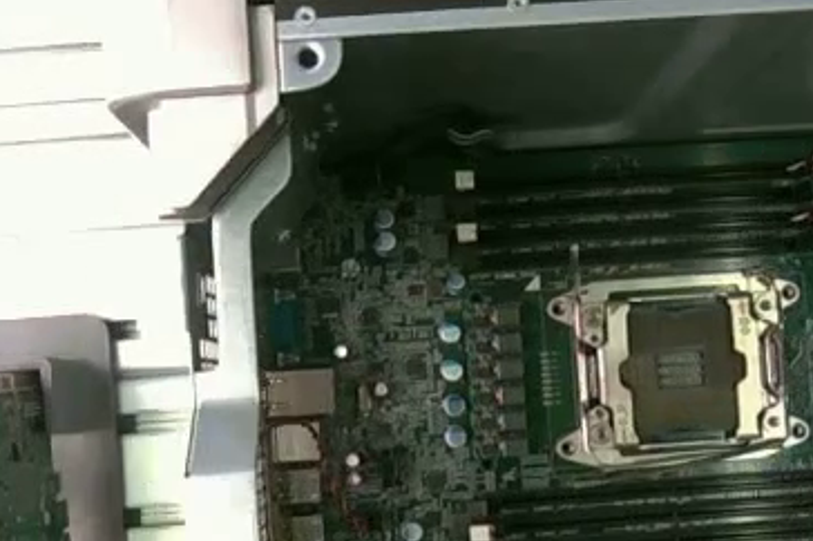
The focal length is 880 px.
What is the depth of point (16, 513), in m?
0.303
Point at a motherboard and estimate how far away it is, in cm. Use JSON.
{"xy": [655, 428], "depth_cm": 35.2}
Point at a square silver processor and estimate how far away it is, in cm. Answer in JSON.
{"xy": [680, 352], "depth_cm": 35.2}
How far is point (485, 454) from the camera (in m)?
0.353
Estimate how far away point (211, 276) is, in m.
0.220
